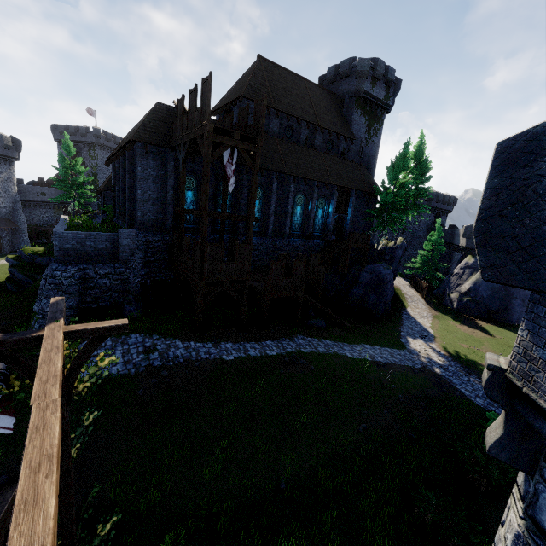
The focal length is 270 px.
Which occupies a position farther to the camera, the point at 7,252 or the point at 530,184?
the point at 7,252

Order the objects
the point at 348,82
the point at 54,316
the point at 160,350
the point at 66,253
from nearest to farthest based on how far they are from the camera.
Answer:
the point at 54,316 → the point at 160,350 → the point at 66,253 → the point at 348,82

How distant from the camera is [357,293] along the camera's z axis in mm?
30484

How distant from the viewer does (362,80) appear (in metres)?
31.2

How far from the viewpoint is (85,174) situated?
196 ft

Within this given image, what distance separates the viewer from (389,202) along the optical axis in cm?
3011

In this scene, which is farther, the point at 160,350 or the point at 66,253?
the point at 66,253

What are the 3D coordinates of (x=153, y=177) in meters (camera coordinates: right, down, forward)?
(-8.28, -6.62, 19.00)

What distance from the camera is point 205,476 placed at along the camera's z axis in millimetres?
10141

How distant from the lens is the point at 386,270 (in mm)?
29578

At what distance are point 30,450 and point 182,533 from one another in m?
8.57

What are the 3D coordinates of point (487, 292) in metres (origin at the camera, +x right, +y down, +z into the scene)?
(27.43, 2.45, 34.91)

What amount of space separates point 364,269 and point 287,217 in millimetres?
10526

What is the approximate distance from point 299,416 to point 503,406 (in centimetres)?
1057

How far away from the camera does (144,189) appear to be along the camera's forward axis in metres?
18.8

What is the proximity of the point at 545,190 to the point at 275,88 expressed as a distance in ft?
96.9

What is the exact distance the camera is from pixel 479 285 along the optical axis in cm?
3556

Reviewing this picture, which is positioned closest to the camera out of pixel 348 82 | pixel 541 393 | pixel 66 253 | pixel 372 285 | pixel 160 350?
pixel 541 393

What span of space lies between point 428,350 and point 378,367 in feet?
28.0

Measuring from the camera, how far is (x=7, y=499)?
7.23 m

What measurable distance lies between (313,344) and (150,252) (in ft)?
43.1

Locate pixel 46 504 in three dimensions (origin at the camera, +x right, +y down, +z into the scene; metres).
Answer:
(-1.79, 1.83, 2.16)
